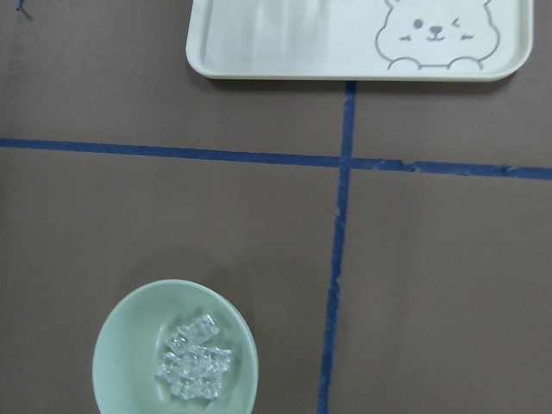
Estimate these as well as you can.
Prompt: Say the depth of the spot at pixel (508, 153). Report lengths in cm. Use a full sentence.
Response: The distance from the camera to the spot at pixel (508, 153) is 33 cm.

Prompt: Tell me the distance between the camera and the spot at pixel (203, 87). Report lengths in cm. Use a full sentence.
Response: The estimated depth of the spot at pixel (203, 87) from the camera is 40 cm.

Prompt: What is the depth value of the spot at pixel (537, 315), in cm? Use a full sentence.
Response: Seen from the camera, the spot at pixel (537, 315) lies at a depth of 30 cm.

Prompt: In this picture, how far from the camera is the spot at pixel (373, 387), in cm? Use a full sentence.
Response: The camera sees the spot at pixel (373, 387) at a depth of 32 cm.

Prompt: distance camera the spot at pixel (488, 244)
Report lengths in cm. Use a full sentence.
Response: Along the camera's viewing axis, the spot at pixel (488, 244) is 32 cm out.

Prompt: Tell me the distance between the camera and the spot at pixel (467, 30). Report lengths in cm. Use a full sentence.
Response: Seen from the camera, the spot at pixel (467, 30) lies at a depth of 35 cm.

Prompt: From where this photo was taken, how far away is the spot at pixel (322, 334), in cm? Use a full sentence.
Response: From the lens, the spot at pixel (322, 334) is about 34 cm away.

